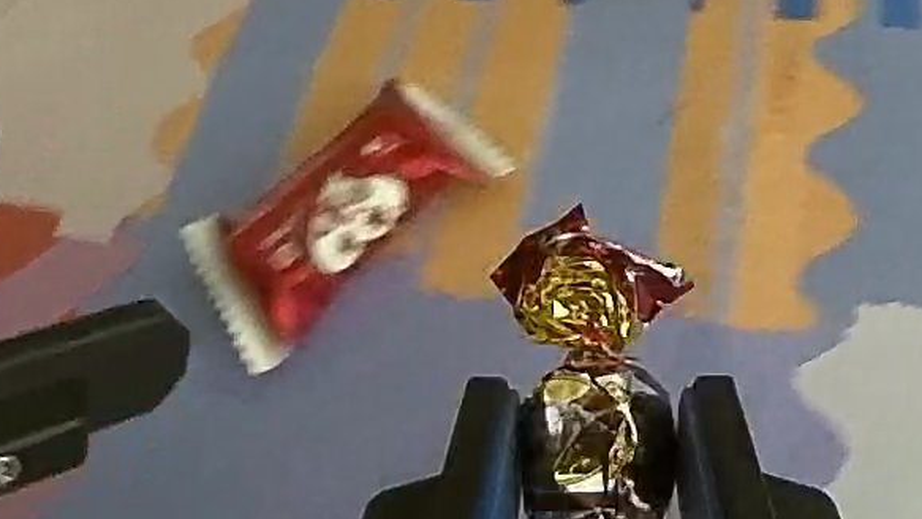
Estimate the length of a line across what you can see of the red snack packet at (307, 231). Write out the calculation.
True span ≈ 6.2 cm
Opposite edges: (216, 307), (454, 111)
Span in pixels = √((454 − 216)² + (307 − 111)²) = 308 px
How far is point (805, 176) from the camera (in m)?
0.195
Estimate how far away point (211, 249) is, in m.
0.182
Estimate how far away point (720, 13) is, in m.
0.220
